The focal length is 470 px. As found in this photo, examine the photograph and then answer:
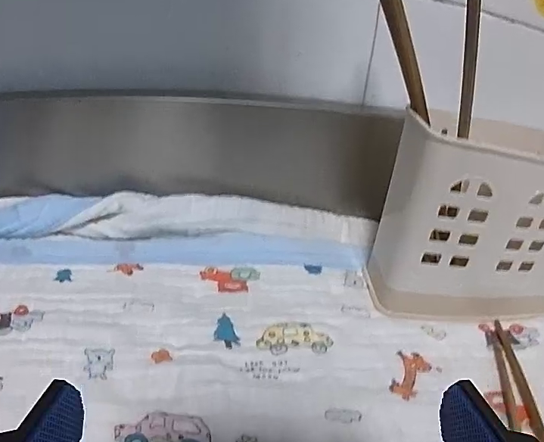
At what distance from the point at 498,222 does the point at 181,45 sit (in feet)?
0.912

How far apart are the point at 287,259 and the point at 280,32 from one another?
0.187 metres

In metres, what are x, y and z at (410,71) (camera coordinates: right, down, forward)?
(0.088, -0.097, 0.280)

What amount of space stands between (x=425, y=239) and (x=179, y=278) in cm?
17.9

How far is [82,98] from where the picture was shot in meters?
0.349

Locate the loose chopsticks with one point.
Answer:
(520, 381)

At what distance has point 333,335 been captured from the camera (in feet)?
1.009

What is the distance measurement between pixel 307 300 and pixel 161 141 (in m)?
0.173

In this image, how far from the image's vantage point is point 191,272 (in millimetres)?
349

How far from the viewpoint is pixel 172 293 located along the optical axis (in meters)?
0.325

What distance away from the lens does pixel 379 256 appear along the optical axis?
1.143ft

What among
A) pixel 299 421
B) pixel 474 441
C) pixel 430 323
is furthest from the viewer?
pixel 430 323

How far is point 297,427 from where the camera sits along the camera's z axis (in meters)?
0.241

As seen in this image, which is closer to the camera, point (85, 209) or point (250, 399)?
point (250, 399)

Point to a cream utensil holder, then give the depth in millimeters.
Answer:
(489, 228), 295 millimeters

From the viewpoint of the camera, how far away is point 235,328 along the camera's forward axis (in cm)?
30.3

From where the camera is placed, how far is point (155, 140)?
1.218 ft

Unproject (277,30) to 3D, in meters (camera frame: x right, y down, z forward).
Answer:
(0.005, -0.157, 0.363)

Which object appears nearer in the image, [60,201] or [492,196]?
[492,196]
